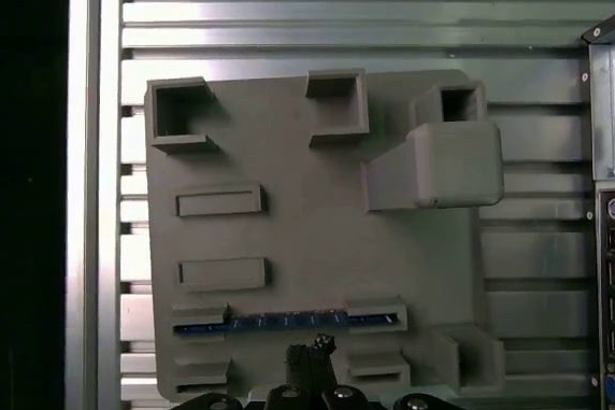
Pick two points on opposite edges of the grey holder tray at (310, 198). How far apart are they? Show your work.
Physical size: about 21.5 cm
Edge pixels: (150, 237), (477, 230)
Apparent size = sqrt((477 - 150)^2 + (237 - 230)^2) = 327 px
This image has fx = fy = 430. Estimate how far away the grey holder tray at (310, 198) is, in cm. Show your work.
Depth = focal length * physical size / apparent size = 430 * 21.5 / 327 = 28.3 cm
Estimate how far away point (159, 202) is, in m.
0.28
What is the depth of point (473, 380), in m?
0.25
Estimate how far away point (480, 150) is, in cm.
14.2
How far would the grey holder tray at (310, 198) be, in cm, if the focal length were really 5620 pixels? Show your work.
Depth = focal length * physical size / apparent size = 5620 * 21.5 / 327 = 369.5 cm
